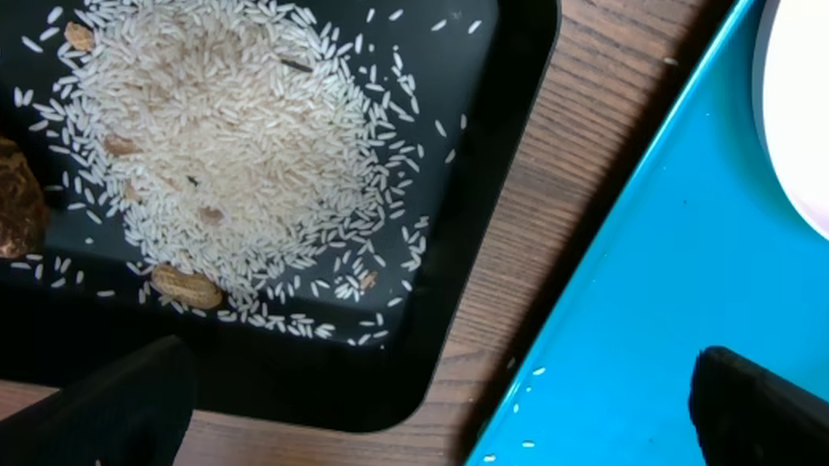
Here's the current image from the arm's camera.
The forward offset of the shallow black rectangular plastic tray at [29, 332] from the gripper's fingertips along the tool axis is 83 millimetres.
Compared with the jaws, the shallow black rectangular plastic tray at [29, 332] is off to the left.
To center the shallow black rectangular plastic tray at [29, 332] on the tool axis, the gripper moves 161 millimetres left and 68 millimetres down.
